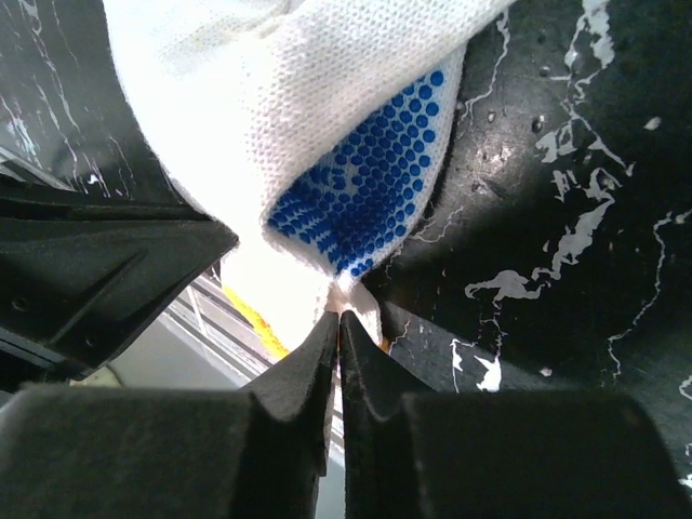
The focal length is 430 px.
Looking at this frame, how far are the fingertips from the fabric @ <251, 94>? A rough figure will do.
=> approximately 8 cm
